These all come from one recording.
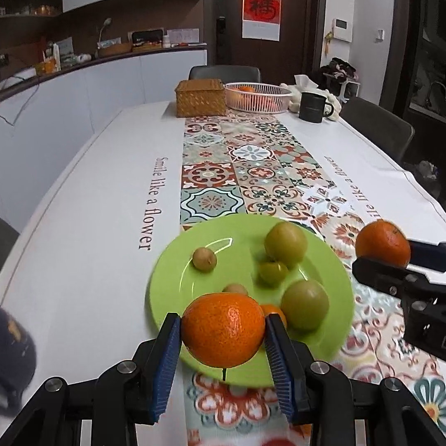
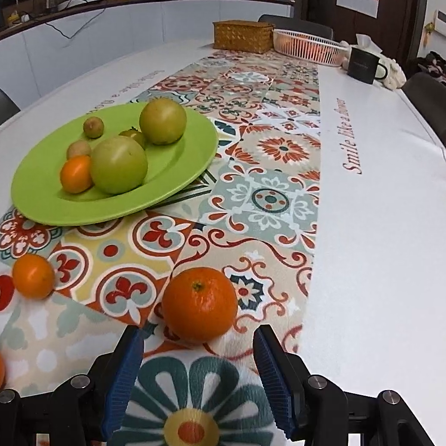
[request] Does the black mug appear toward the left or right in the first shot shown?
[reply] right
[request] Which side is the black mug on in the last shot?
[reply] right
